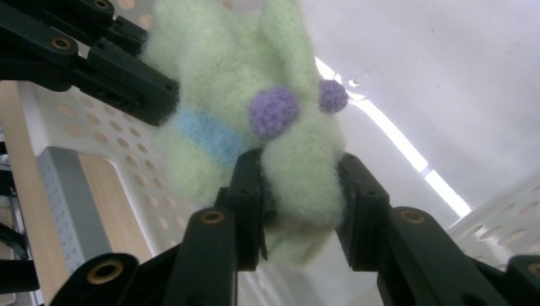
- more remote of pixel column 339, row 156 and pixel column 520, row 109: Pixel column 520, row 109.
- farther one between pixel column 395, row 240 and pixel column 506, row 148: Pixel column 506, row 148.
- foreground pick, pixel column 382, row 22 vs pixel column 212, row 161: Pixel column 212, row 161.
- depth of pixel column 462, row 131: 15 cm.
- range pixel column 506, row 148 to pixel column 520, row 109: 2 cm.
